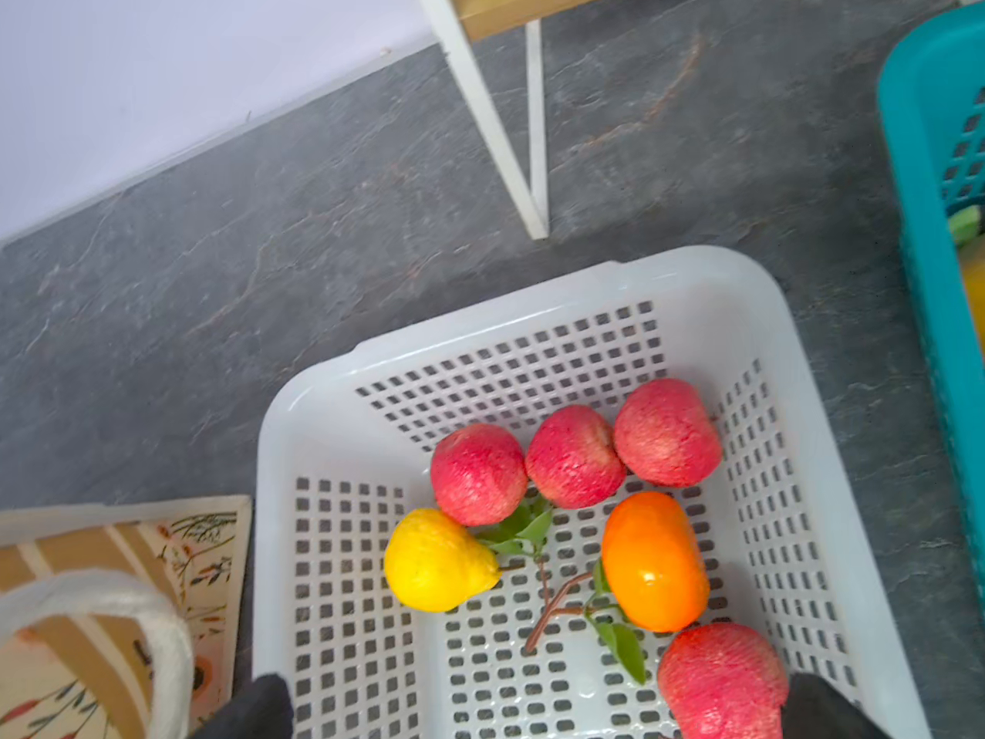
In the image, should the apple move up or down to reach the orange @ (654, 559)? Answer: Up
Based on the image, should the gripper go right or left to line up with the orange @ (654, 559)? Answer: Right
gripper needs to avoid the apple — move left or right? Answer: Left
